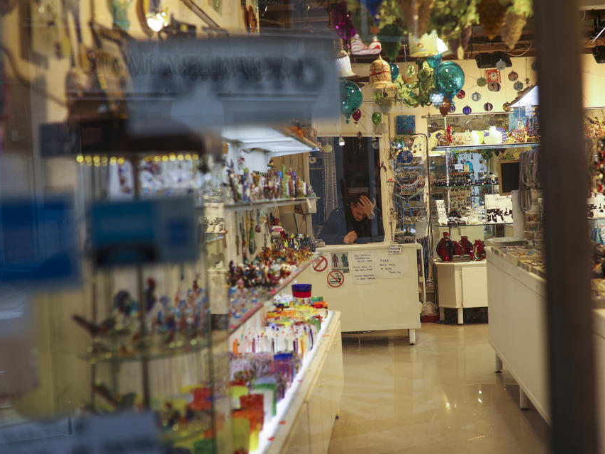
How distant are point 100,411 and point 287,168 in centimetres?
274

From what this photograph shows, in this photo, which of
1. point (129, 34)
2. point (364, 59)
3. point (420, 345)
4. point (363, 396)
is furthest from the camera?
point (420, 345)

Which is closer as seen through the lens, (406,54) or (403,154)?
(406,54)

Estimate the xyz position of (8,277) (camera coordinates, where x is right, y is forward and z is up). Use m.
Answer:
(-0.64, 1.29, -0.11)

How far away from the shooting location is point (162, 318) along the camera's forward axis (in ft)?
4.62

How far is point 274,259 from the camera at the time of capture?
3543 mm

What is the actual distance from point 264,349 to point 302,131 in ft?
3.78

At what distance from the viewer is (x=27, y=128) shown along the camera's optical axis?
1357 mm

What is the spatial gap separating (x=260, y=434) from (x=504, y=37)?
177cm

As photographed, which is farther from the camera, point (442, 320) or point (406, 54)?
point (442, 320)

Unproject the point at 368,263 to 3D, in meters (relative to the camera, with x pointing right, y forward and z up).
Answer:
(0.72, 6.35, -0.40)

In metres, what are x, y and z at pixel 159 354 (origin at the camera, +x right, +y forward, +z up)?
(-0.34, 1.41, -0.31)

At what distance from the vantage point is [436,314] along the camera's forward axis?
24.3 feet

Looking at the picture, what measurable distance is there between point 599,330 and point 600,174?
774mm

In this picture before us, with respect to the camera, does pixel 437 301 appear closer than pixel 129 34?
No

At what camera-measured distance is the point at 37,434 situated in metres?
1.32

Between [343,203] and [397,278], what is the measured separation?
1092 mm

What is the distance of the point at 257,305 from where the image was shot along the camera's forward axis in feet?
7.70

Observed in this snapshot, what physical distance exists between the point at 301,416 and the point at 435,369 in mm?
3012

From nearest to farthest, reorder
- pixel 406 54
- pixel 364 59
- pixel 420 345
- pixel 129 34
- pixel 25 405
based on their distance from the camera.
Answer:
pixel 25 405 < pixel 129 34 < pixel 406 54 < pixel 364 59 < pixel 420 345

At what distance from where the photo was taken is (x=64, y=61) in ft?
4.72

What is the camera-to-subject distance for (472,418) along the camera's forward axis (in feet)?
13.6

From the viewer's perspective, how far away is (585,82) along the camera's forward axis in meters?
0.99
